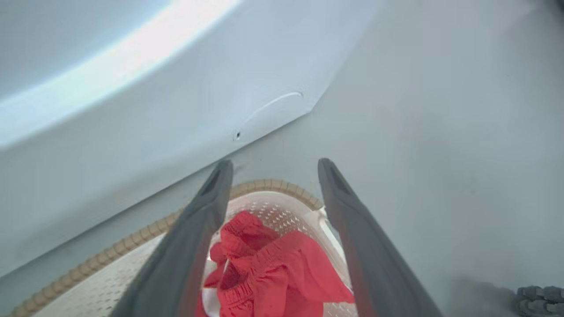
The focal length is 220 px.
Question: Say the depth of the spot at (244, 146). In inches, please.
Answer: 14.2 inches

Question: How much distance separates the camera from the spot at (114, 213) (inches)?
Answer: 11.3 inches

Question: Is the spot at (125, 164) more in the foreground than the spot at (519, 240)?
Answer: yes

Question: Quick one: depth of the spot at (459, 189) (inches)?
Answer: 15.9 inches

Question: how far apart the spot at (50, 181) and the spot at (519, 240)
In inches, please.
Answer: 27.3 inches

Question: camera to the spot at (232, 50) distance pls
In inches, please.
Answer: 5.8 inches

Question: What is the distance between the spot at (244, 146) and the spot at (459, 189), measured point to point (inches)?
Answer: 16.1 inches

